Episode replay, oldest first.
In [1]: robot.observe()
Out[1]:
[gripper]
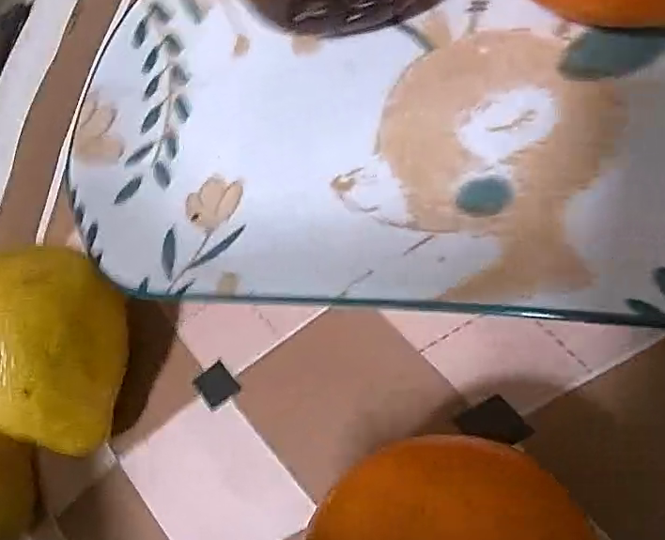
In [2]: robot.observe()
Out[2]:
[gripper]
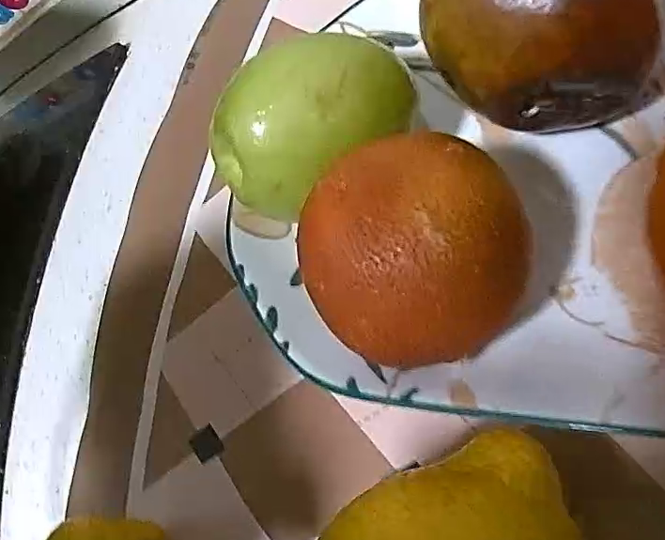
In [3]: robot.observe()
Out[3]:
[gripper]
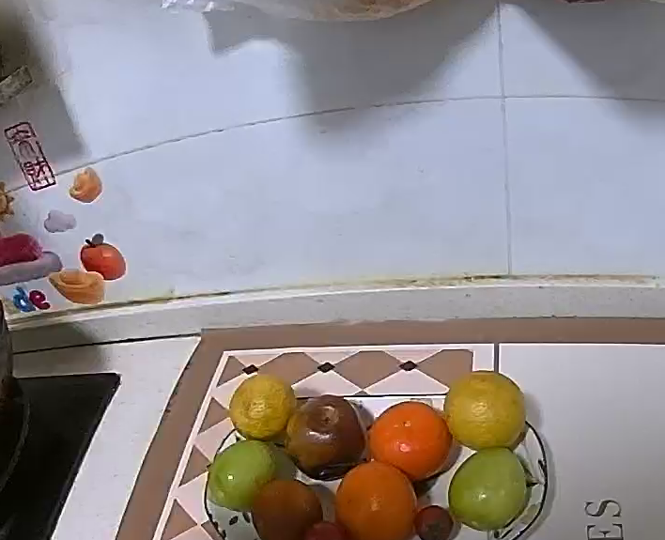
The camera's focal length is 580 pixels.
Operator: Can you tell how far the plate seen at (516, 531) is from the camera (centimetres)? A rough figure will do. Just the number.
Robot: 35
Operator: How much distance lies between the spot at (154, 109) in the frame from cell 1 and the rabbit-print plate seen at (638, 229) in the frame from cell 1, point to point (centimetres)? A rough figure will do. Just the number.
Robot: 16
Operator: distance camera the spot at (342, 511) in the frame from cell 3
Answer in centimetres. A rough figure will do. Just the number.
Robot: 38
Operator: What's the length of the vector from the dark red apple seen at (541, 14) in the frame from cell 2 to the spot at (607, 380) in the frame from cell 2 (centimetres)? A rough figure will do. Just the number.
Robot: 9
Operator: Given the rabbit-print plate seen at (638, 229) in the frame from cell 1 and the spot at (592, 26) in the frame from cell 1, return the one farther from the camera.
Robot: spot at (592, 26) in the frame from cell 1
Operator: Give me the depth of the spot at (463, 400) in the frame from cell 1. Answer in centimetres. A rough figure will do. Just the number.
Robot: 13
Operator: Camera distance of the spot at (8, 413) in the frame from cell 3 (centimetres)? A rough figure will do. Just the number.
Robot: 51
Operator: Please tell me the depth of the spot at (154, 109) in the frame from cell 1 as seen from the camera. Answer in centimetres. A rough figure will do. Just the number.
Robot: 20
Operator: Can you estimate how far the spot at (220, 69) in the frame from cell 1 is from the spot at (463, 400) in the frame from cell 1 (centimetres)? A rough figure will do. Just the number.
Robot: 14
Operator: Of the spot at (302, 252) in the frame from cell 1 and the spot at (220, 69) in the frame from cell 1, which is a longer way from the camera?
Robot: spot at (220, 69) in the frame from cell 1
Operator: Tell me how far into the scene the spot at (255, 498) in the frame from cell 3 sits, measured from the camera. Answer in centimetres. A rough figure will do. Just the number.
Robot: 40
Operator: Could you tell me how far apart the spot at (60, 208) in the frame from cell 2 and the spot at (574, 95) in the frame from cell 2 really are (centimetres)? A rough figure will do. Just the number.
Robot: 30
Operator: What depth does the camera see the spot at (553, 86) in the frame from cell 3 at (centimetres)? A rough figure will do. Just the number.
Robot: 42
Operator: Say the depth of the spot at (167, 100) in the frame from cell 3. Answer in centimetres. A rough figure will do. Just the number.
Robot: 50
